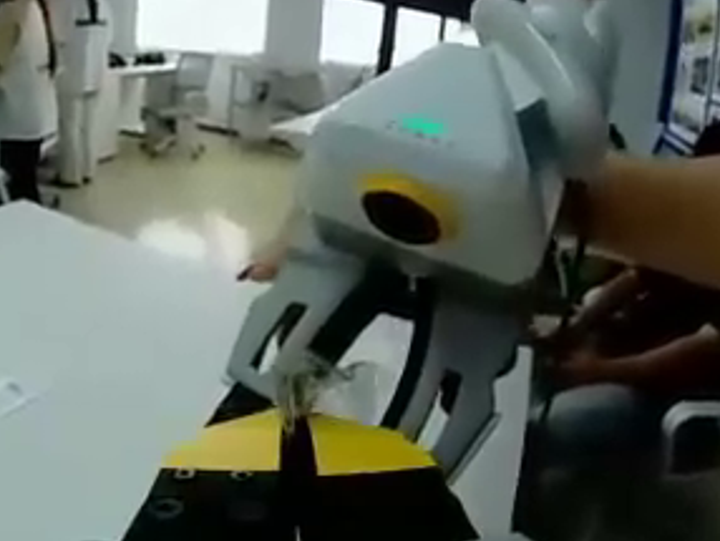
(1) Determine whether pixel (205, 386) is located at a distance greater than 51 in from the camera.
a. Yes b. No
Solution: b
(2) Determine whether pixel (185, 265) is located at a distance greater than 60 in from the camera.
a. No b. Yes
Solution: a
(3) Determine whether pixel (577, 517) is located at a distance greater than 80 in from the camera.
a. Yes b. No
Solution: b
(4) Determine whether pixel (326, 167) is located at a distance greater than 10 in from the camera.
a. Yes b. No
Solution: b
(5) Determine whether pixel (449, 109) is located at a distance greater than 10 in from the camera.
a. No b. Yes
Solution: a
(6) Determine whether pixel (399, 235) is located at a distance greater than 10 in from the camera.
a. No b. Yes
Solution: a
